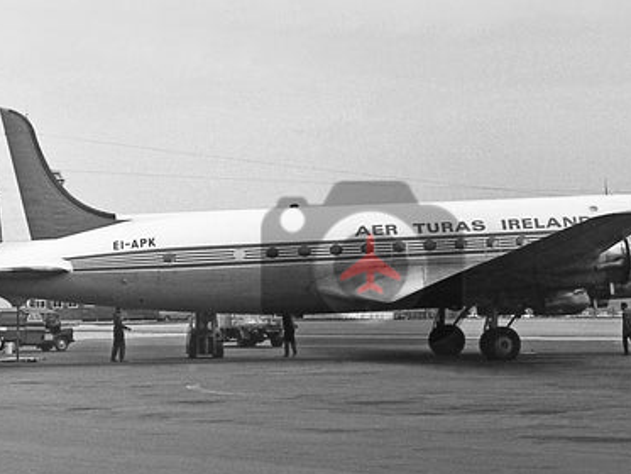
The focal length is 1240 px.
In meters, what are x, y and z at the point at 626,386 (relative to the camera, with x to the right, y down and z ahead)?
(5.69, 2.74, 22.47)

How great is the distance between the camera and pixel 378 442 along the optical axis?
14.1m

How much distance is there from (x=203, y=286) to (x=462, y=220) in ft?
24.1

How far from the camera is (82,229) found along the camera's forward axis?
3383 cm

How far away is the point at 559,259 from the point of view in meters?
31.1

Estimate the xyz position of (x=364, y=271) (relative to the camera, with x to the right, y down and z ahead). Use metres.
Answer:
(1.33, 0.94, 33.68)

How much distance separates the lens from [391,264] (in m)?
33.8

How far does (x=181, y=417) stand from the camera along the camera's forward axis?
17.8 meters

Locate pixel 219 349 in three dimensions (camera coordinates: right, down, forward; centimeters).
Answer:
(-295, 345, 3809)

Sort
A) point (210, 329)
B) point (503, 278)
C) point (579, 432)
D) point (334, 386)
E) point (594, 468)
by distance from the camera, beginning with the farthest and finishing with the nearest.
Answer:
point (210, 329) → point (503, 278) → point (334, 386) → point (579, 432) → point (594, 468)

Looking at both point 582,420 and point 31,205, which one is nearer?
point 582,420

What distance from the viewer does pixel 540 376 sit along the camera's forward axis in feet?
84.1

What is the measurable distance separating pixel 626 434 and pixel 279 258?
19506mm

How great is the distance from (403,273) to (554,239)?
18.3 ft

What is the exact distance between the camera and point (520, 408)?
1823cm

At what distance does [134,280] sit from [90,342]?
27468mm

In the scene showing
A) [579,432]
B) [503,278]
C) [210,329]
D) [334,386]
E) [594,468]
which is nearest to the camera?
[594,468]

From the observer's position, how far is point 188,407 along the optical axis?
64.1ft

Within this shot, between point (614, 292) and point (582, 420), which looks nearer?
point (582, 420)

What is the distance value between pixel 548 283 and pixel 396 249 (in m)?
4.35

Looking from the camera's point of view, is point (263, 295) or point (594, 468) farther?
point (263, 295)

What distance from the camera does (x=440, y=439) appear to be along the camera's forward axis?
14417 mm

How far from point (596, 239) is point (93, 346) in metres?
29.4
